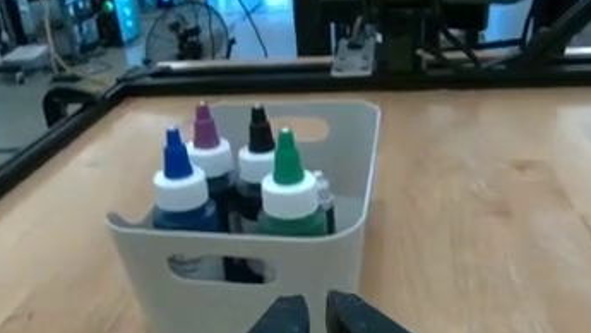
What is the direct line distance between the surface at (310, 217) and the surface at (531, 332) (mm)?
The distance from the surface at (310, 217) to the surface at (531, 332) is 145 mm.
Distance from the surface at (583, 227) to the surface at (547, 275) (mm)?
Measured point to point, the surface at (547, 275) and the surface at (583, 227) are 70 mm apart.
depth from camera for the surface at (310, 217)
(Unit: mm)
From the lens, the surface at (310, 217) is about 266 mm away.
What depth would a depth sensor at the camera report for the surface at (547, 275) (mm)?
The surface at (547, 275) lies at roughly 353 mm from the camera.
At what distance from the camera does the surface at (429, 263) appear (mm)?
The depth of the surface at (429, 263) is 372 mm.
